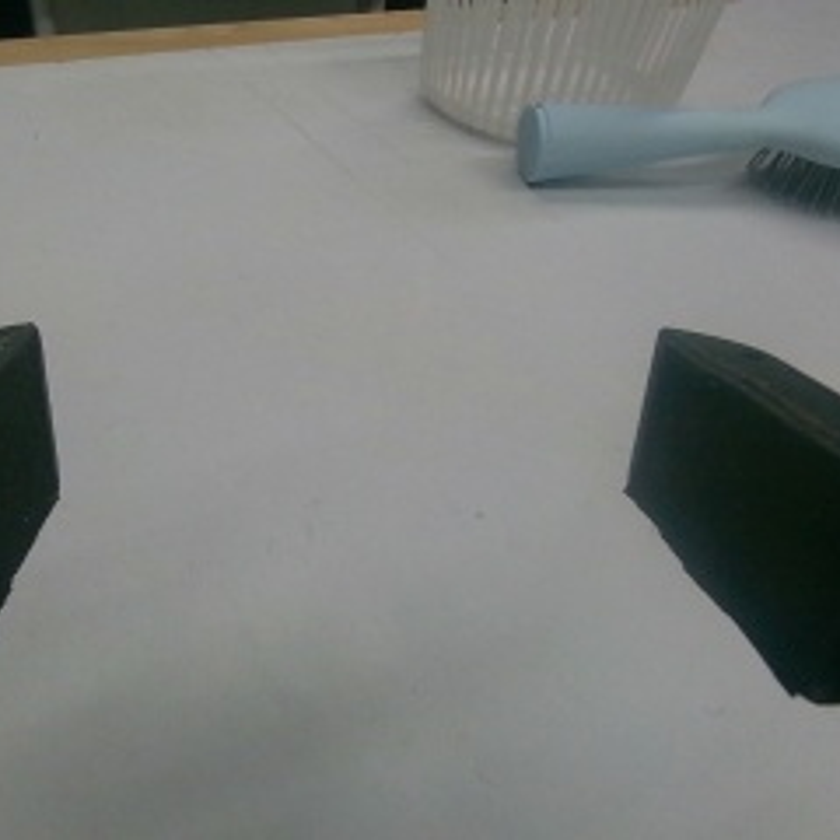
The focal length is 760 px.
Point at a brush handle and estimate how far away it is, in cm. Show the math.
Position in the image: (579, 138)
Opposite edges: (518, 146), (726, 112)
Span in pixels = √((726 - 518)² + (146 - 112)²) = 211 px
Actual span ≈ 8.5 cm
Distance = focal length · actual span / span in pixels = 760 · 8.5 / 211 = 30.6 cm
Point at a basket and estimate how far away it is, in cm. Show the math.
Position in the image: (516, 54)
Opposite edges: (421, 70), (691, 70)
Span in pixels = 691 - 421 = 270 px
Actual span ≈ 11.7 cm
Distance = focal length · actual span / span in pixels = 760 · 11.7 / 270 = 32.9 cm
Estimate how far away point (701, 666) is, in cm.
15.8
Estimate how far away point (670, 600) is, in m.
0.170
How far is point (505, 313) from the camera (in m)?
0.247
